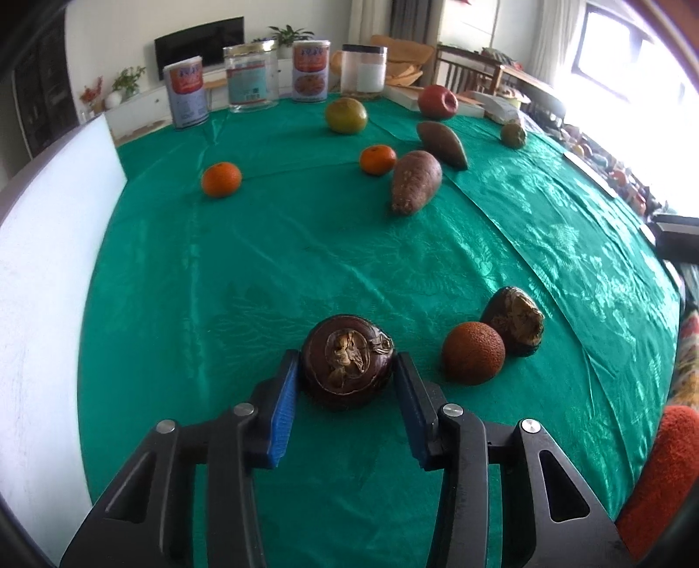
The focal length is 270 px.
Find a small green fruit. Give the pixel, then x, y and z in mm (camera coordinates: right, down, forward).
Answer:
(513,134), at (282, -260, 334)

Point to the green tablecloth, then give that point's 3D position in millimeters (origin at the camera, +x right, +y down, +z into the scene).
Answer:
(305, 244), at (-27, -30, 177)

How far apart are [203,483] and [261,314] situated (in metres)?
0.096

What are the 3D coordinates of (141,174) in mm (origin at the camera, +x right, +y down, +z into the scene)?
(-253, -141, 238)

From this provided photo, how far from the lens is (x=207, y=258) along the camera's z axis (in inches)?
6.46

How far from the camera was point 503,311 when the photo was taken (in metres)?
0.129

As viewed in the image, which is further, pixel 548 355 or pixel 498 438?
pixel 548 355

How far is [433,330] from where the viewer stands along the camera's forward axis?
14.4cm

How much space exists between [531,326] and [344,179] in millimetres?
190

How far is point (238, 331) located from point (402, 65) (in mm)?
2108

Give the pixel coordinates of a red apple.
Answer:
(437, 101)

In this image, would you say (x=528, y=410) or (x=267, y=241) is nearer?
(x=528, y=410)

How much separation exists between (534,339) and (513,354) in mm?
15

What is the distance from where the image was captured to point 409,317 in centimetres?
14.8

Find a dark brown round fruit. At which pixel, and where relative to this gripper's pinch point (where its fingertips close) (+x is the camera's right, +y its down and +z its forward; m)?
[347, 367], offset (0.000, -0.004, -0.027)

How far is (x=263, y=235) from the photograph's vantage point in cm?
17.9

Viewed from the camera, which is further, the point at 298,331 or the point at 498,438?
the point at 298,331

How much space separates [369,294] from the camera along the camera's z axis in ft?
0.512

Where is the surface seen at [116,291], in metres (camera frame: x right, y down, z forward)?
(-0.166, 0.002, 0.142)

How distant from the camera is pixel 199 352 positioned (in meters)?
0.125

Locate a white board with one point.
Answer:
(39,244)

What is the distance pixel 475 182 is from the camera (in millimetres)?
252

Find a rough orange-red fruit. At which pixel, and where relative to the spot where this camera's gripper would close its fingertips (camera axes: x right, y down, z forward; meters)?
(473, 353), offset (0.058, -0.005, -0.019)
